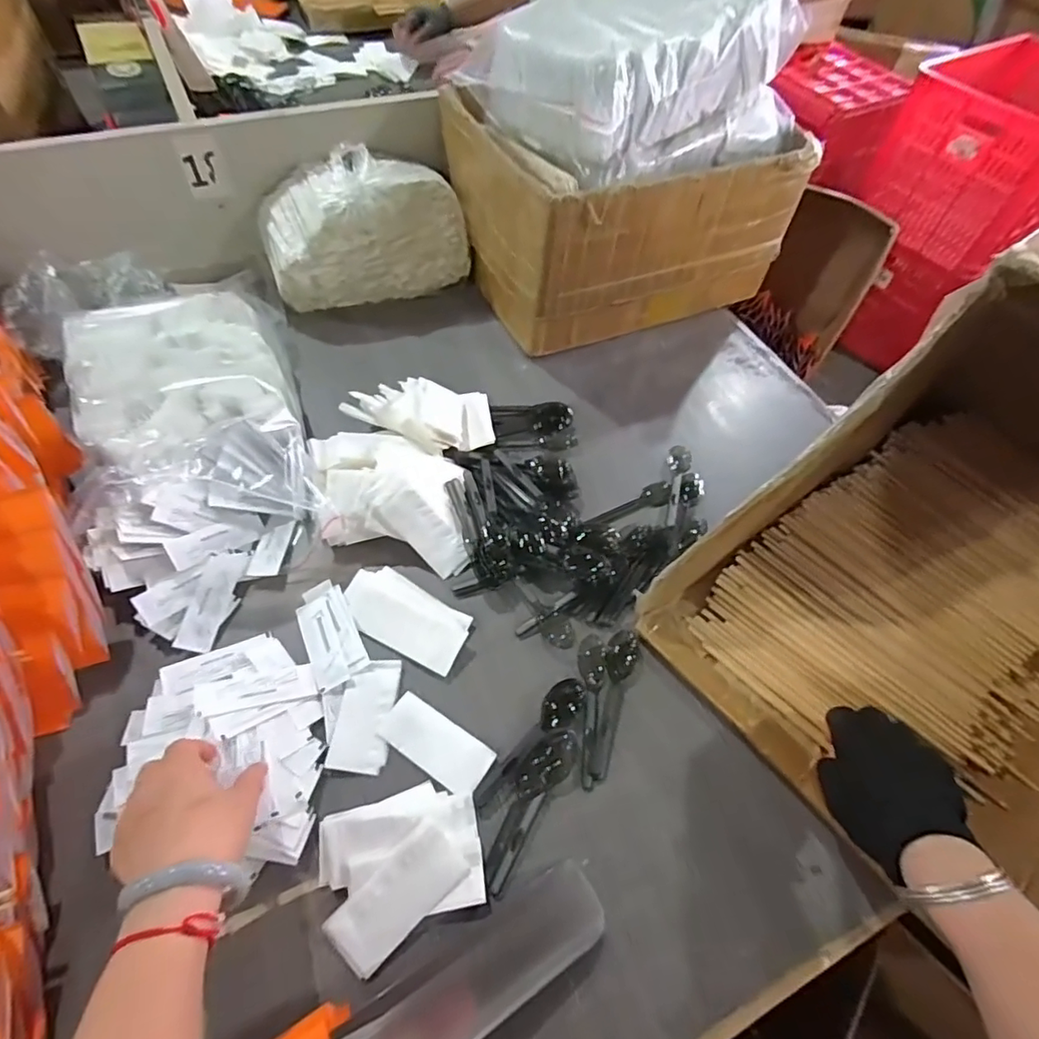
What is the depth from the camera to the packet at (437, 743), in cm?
47.8
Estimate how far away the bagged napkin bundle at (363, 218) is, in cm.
75.9
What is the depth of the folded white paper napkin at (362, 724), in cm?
48.5
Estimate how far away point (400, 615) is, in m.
0.528
